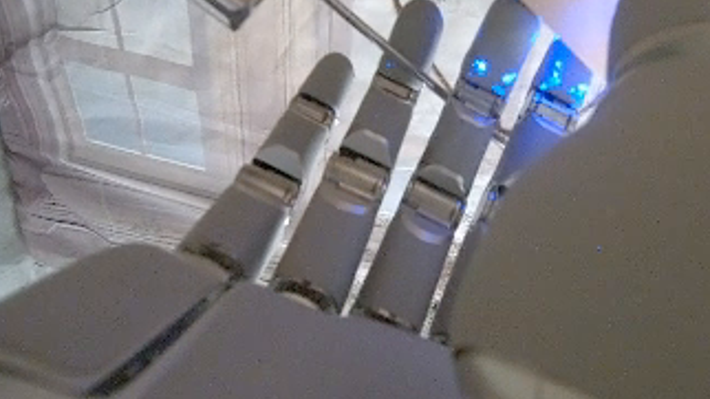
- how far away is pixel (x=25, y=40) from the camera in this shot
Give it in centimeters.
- Depth: 67.4 cm.
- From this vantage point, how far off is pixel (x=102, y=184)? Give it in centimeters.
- It's roughly 76.6 cm from the lens.
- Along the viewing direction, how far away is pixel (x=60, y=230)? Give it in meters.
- Around 0.852 m.
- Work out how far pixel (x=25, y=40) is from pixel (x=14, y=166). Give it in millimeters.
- About 211 mm, straight-line.
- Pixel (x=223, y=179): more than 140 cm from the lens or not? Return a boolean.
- false
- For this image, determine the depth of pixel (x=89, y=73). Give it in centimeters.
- Estimated at 66.8 cm.
